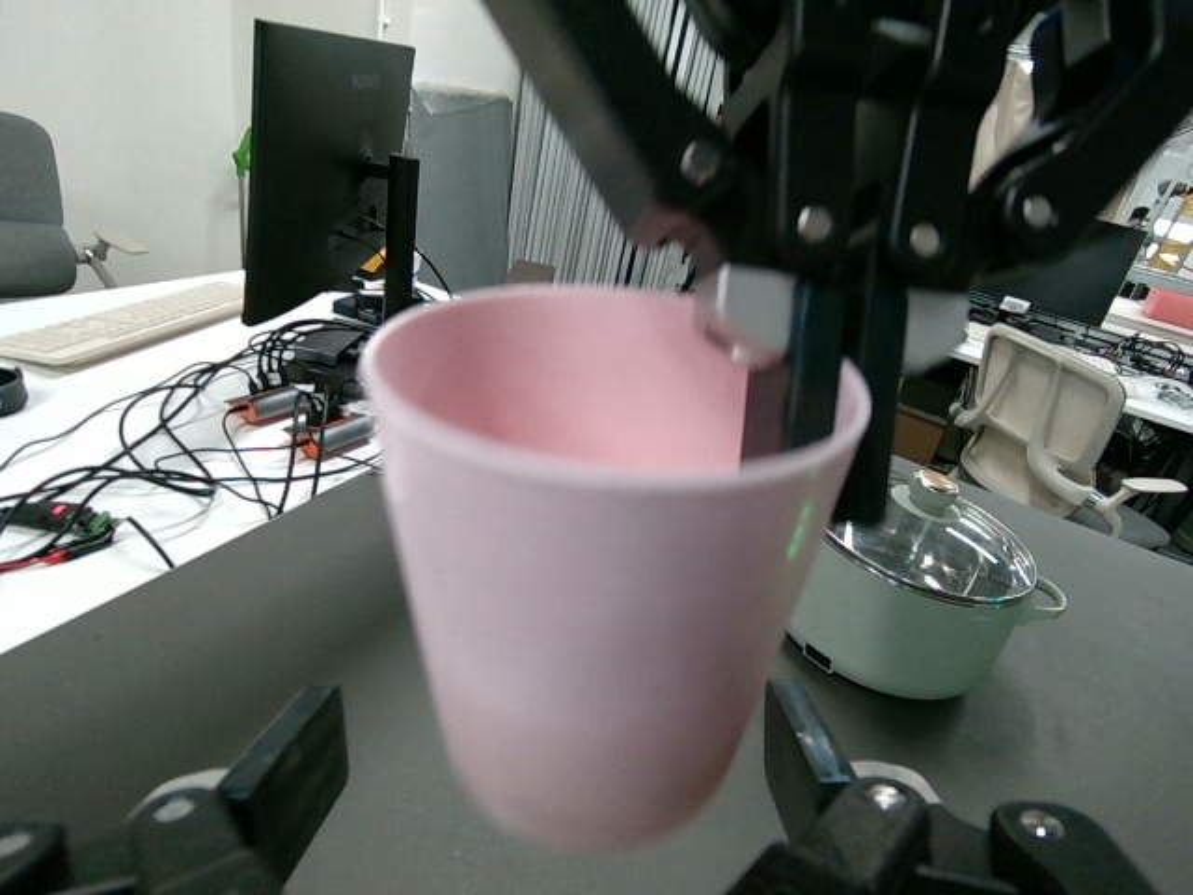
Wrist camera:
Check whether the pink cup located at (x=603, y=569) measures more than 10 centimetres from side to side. No.
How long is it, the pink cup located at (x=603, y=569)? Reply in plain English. around 11 centimetres
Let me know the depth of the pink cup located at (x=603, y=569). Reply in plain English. It's 11 centimetres away.
